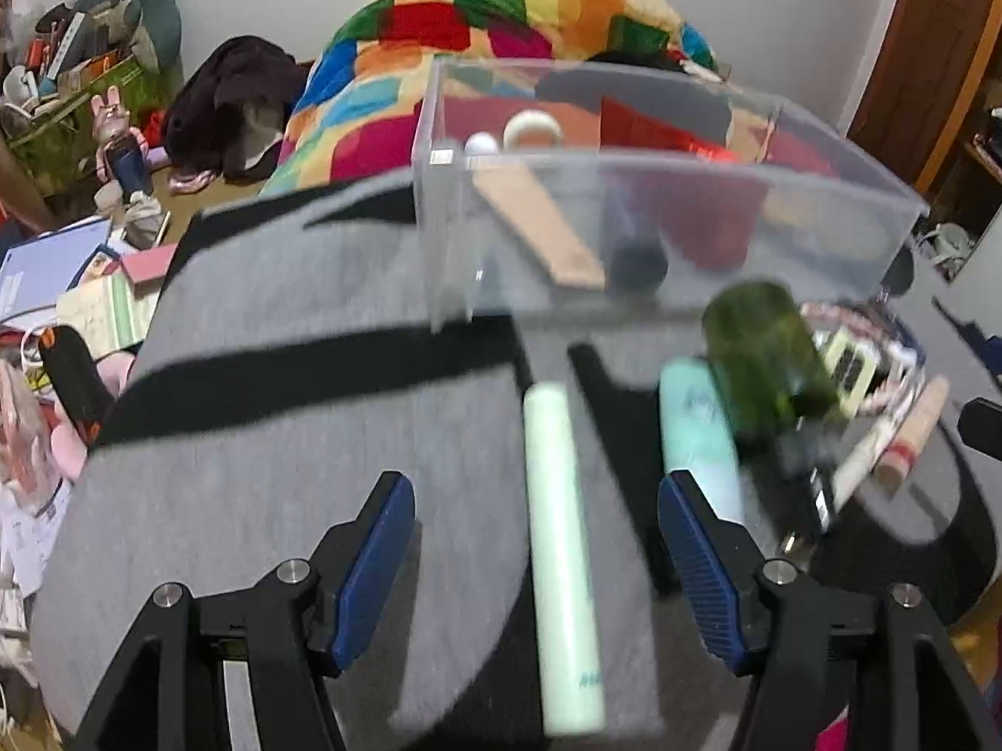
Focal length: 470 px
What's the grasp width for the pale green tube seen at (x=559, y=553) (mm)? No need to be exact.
16 mm.
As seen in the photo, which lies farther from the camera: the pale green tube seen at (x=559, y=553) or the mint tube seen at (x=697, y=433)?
The mint tube.
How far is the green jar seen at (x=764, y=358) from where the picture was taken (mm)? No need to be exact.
141 mm.
